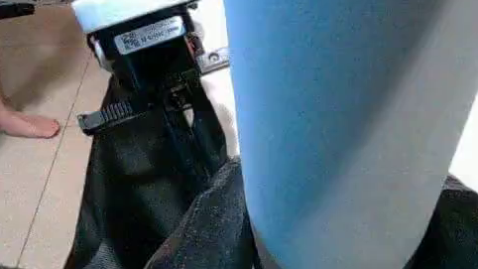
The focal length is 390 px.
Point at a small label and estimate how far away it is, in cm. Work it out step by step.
Position in the image: (139, 35)
Edge pixels: (117, 46), (182, 24)
Size in pixels = sqrt((182 - 117)**2 + (46 - 24)**2) = 69 px
Physical size ~ 3.8 cm
Depth = focal length * physical size / size in pixels = 390 * 3.8 / 69 = 21.5 cm
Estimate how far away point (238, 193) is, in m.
0.083
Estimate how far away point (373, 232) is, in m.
0.070
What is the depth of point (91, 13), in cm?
18.9
